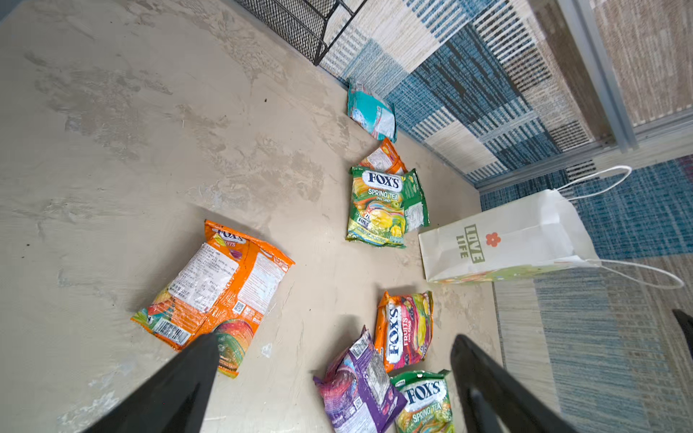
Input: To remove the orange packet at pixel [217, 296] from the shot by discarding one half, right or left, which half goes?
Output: Left.
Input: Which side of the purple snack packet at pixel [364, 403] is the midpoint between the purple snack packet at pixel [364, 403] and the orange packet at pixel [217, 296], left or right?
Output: Left.
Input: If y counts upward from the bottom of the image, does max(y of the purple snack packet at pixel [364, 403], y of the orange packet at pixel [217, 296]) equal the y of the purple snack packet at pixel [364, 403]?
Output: No.
